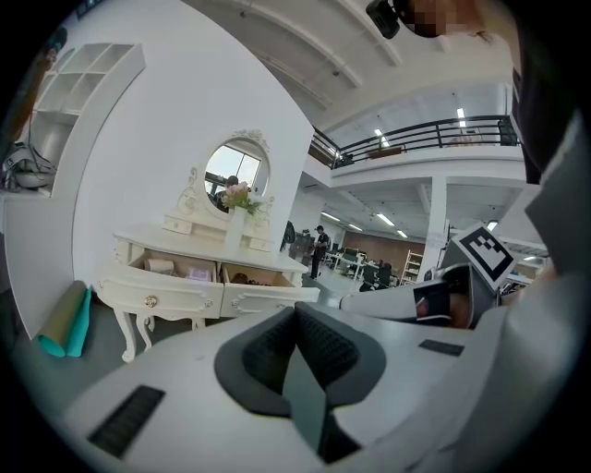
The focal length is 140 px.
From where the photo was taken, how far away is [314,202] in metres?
4.750

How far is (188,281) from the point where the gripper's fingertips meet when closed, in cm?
37.4

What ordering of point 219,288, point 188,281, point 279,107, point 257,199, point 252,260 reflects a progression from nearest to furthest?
1. point 188,281
2. point 219,288
3. point 252,260
4. point 257,199
5. point 279,107

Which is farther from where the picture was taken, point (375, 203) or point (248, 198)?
point (375, 203)

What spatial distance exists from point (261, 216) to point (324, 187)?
118.25 inches

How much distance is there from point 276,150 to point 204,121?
1.882ft

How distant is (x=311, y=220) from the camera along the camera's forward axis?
4.796 m

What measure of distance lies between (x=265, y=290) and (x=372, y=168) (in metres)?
2.983

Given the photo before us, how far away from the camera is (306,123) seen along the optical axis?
1.147m

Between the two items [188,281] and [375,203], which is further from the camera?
[375,203]

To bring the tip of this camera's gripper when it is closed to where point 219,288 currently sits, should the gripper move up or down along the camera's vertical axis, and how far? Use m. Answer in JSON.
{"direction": "down", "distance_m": 0.110}

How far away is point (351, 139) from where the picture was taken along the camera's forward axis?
4.167 metres

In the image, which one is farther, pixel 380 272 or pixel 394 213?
pixel 394 213

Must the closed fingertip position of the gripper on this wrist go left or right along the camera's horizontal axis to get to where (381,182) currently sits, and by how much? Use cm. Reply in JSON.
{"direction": "right", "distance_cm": 166.5}

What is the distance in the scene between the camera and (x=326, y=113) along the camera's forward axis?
4.144 meters

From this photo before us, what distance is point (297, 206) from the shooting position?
4467mm

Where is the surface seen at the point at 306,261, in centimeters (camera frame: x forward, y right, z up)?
(434.5, 37.9, -90.2)

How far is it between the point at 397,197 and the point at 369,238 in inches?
109.79

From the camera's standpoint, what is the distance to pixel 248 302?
0.416m

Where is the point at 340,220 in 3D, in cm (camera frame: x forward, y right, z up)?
(512.8, 175.4, 50.4)

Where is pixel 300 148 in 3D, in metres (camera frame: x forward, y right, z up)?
(1.150, 0.058, 0.777)

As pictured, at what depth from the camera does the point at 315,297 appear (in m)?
0.561

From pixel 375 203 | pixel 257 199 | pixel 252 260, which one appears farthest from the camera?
pixel 375 203

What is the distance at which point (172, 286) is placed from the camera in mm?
287

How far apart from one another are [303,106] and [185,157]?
5.293 metres

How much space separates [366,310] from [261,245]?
86.6 centimetres

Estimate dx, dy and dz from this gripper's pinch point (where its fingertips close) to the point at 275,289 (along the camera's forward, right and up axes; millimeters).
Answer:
(356, -73, -144)
